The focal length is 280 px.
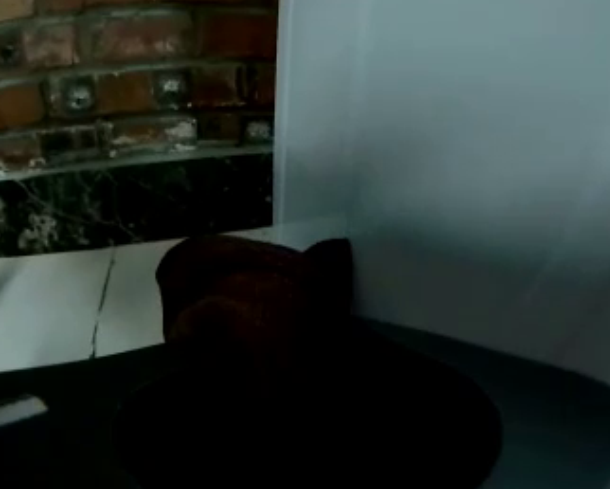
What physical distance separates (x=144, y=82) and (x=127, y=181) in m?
0.119

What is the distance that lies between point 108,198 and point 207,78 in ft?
0.624

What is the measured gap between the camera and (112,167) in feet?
0.960

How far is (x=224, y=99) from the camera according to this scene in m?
0.296

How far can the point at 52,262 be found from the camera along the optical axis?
0.320 metres

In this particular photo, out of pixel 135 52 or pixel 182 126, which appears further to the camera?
pixel 182 126

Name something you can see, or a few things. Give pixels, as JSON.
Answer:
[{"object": "dark reddish-brown cloth", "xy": [252, 290]}]

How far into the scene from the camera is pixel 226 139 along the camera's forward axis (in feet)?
1.077

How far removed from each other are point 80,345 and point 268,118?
0.327 m

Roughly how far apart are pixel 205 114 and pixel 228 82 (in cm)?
4.7

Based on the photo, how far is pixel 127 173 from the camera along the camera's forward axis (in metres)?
0.303

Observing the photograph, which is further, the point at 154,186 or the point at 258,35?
the point at 154,186

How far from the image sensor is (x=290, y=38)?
5.24 inches

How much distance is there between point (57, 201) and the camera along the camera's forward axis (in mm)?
291

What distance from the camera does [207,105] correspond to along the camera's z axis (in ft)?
0.967

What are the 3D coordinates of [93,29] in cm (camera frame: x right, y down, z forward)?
(-22.4, -20.8, 20.1)

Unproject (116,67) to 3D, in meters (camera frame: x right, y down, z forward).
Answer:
(-0.206, -0.179, 0.235)
